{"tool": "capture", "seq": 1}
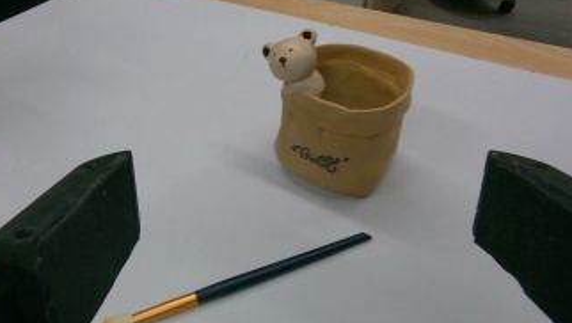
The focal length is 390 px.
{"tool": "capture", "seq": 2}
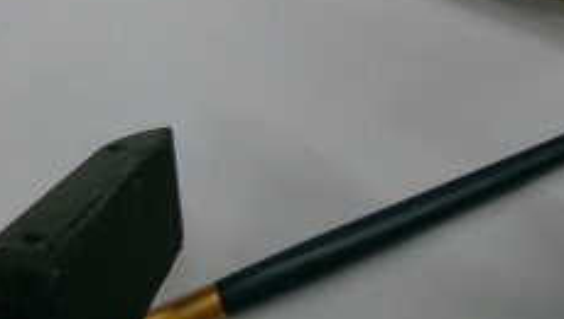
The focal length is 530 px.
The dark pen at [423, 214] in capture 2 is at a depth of 0.110 m.
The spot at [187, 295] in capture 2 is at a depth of 0.111 m.
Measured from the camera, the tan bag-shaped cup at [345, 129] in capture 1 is 0.217 m away.
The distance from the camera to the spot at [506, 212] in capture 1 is 0.082 m.
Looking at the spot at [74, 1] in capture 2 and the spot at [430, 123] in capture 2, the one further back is the spot at [74, 1] in capture 2.
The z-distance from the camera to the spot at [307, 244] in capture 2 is 0.111 m.
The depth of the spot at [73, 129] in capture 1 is 0.327 m.
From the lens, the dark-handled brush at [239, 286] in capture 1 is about 0.220 m away.
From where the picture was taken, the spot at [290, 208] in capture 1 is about 0.258 m away.
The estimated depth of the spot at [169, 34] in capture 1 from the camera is 0.437 m.
